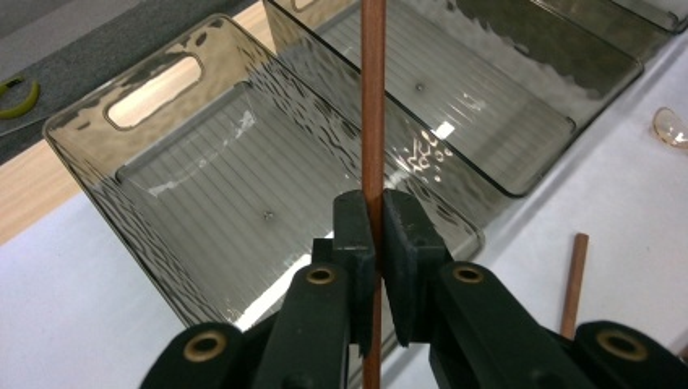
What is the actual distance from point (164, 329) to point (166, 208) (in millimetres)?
96

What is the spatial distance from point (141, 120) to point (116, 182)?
0.057 meters

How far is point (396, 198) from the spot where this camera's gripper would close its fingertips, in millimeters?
18

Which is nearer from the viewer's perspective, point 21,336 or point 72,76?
point 21,336

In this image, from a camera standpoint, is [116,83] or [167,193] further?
[167,193]

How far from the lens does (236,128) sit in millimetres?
319

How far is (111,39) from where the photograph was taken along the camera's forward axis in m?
1.301

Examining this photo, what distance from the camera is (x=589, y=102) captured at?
0.292 metres

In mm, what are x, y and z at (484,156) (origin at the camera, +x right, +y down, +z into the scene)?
(122, -33, 305)

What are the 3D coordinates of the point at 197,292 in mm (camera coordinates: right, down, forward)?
(-105, 70, 252)

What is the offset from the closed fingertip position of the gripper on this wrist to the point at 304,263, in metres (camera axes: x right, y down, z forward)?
(-0.040, 0.045, 0.156)

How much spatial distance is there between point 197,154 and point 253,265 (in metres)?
0.115

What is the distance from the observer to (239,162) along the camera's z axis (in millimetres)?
306

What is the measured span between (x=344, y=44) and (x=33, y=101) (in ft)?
4.463

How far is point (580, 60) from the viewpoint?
0.277m

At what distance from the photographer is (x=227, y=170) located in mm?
303

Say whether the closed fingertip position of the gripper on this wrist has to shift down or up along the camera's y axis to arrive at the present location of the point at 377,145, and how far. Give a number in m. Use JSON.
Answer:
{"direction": "up", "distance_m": 0.020}

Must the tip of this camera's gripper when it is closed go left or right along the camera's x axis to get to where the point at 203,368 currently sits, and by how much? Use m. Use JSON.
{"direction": "left", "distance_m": 0.030}

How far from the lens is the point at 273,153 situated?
30.9cm

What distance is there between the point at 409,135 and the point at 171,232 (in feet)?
0.660

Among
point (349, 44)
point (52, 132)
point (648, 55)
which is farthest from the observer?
point (349, 44)

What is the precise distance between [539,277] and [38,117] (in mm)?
1518

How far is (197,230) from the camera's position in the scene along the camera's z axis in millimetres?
281

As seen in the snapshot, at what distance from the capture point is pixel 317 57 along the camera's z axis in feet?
0.919

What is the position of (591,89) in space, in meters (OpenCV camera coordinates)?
(0.201, -0.086, 0.284)

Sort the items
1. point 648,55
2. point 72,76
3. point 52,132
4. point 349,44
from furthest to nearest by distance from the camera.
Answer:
point 72,76 > point 349,44 > point 648,55 > point 52,132

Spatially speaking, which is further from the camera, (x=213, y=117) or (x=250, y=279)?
(x=213, y=117)
